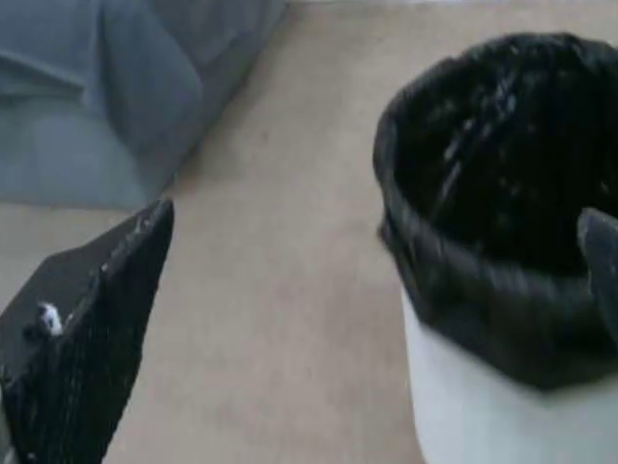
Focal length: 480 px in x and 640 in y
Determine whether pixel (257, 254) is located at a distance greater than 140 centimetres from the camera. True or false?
False.
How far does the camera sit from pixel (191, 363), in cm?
It's about 59.8 centimetres away.
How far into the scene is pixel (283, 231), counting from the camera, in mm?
Roughly 741 millimetres.
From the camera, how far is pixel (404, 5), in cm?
125.4 centimetres from the camera.
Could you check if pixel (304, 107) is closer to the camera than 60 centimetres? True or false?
False.
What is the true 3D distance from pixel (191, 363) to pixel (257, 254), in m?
Straight line: 0.164 metres.
